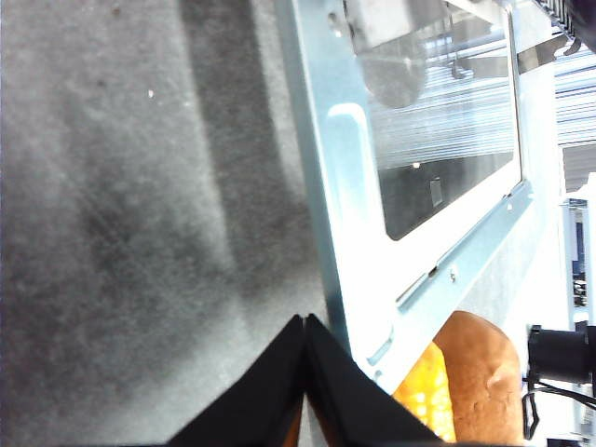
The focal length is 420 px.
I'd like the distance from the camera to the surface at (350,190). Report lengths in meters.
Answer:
0.114 meters.
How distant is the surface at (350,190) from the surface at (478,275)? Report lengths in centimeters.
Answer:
12.3 centimeters.
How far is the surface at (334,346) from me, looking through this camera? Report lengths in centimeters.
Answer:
9.7 centimeters.
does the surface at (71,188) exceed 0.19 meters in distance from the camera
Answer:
No.
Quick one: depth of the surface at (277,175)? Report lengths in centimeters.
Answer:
15.5 centimeters.
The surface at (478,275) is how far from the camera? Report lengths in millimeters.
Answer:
208 millimeters.
